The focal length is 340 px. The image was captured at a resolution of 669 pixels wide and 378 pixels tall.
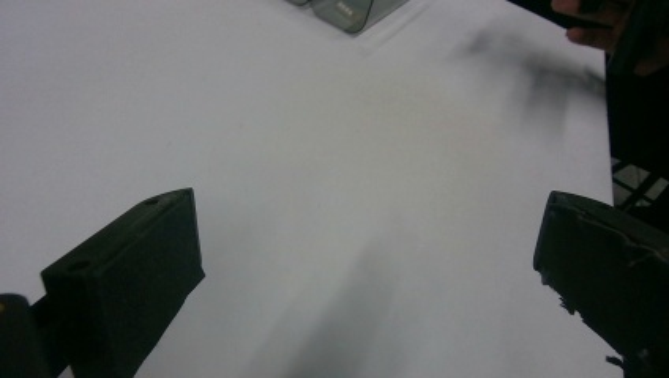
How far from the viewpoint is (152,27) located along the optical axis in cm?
26.0

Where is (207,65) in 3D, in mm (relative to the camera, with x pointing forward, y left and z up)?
(247, 92, 90)

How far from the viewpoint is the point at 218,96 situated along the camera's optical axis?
229mm

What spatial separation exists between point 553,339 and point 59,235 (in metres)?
0.244

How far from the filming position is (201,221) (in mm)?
170

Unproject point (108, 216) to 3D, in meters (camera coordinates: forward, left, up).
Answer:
(0.160, 0.106, -0.013)

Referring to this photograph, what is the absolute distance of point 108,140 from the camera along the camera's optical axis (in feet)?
0.608

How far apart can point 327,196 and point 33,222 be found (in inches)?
5.43

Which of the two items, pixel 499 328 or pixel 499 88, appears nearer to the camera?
pixel 499 328

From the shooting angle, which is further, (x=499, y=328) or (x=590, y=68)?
(x=590, y=68)

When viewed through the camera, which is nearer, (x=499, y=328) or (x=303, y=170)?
(x=499, y=328)

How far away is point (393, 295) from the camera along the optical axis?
17.1cm

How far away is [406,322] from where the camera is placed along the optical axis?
16.3 centimetres

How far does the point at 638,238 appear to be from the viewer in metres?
0.063

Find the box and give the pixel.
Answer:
[347,11]

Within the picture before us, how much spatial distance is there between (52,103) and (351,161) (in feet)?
0.576

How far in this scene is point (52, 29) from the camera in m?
0.230

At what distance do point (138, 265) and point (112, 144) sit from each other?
0.491 ft
